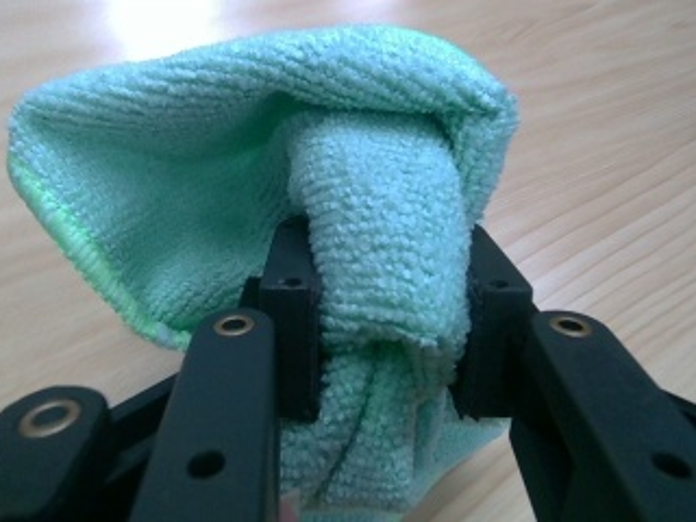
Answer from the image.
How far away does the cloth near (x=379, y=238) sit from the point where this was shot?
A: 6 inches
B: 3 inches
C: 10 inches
B
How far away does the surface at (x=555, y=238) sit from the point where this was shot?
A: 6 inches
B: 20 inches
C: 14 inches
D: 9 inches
D
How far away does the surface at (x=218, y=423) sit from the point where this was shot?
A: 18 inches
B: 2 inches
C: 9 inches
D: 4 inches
B
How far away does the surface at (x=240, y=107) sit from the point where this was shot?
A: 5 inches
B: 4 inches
B
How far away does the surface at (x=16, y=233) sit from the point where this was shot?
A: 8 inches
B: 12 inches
A
